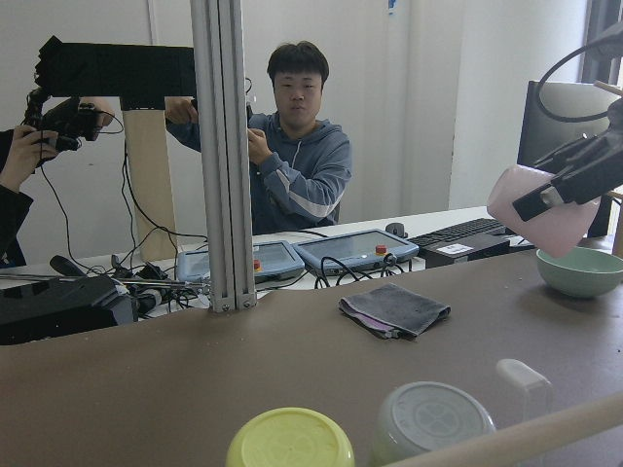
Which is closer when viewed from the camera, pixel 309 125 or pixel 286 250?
pixel 286 250

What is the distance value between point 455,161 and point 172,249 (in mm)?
1666

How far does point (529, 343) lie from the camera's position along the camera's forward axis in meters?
0.600

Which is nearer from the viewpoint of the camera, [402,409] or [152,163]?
[402,409]

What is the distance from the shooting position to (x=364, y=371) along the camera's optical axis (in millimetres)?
542

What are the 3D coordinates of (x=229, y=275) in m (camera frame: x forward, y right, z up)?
(0.672, -0.123, -0.059)

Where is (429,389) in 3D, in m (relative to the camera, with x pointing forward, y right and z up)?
(0.243, 0.063, -0.082)

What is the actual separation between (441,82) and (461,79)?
107 mm

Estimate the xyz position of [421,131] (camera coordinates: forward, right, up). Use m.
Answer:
(2.486, 0.598, 0.573)

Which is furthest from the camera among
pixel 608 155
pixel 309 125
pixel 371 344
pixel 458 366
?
pixel 309 125

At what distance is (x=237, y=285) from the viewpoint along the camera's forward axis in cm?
68.1

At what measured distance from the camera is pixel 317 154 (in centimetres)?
148.5

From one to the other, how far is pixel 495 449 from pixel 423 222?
4.695 feet

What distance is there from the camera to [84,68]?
1.048m

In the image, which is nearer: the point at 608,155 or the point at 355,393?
the point at 608,155

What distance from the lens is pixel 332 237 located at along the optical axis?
1.308 meters

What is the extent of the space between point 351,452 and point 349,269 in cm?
90.2

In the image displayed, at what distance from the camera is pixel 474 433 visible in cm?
21.6

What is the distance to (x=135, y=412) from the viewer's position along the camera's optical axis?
47.3 cm

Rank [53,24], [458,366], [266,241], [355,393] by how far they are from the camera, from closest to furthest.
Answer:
[355,393] → [458,366] → [266,241] → [53,24]

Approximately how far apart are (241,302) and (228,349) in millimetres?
113

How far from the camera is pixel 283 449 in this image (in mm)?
208

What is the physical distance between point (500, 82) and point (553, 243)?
7.273ft
